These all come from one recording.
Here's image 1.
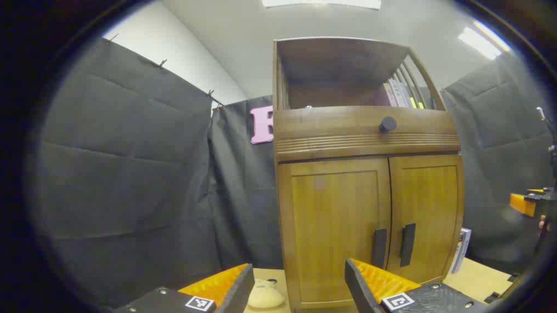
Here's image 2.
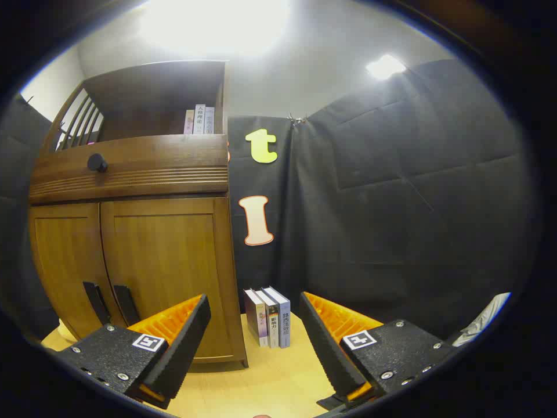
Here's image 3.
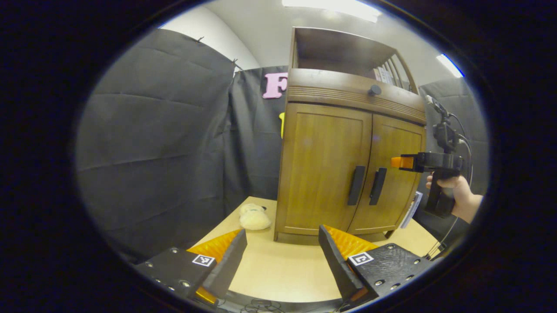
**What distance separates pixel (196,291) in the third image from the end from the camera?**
64 mm

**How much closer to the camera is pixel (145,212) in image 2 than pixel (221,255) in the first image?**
730 mm

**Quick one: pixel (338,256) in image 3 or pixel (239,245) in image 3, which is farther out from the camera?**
pixel (239,245) in image 3

